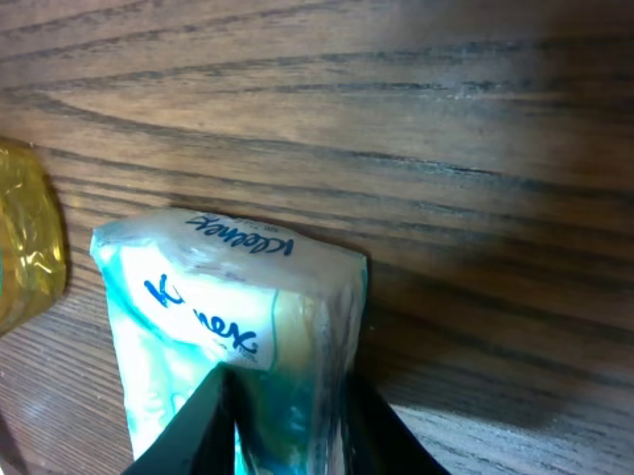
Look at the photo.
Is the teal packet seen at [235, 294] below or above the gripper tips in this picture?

above

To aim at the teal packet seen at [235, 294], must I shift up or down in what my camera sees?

up

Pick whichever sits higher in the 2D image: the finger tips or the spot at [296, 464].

the finger tips

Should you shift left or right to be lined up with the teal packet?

left

